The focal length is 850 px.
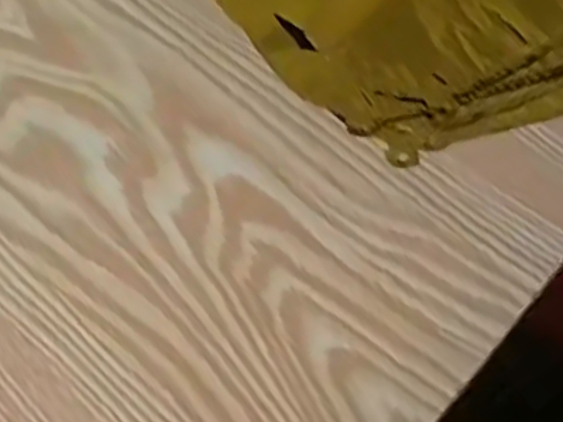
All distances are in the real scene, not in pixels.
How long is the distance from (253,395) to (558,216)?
6.68 inches

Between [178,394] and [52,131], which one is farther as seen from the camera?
[52,131]

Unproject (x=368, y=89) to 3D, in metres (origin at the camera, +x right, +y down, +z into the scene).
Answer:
(0.046, -0.063, 0.440)

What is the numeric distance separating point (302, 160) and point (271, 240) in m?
0.047

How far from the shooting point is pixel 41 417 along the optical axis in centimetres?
35.8

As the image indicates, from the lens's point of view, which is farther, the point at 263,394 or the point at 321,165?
the point at 321,165

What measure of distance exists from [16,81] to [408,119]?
0.203 m

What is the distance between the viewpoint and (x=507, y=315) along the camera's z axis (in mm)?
387

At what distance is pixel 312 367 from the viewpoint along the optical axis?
0.371 metres

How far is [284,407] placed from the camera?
36.3 cm

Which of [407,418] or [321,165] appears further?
[321,165]

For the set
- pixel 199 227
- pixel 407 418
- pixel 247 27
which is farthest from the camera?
pixel 247 27

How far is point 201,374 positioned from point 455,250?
0.424ft

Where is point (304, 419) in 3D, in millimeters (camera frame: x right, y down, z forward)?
(9, 84, 361)

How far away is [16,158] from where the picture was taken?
1.360ft

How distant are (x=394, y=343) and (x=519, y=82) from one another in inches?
6.44

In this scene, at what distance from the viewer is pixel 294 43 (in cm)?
45.3

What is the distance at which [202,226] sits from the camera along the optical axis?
40.1 centimetres

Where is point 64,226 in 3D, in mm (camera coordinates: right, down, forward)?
(-100, 6, 399)

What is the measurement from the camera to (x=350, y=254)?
399 mm

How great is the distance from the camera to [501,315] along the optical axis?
0.387 meters

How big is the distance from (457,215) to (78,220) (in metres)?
0.179

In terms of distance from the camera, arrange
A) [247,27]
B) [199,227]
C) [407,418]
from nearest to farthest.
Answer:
[407,418]
[199,227]
[247,27]
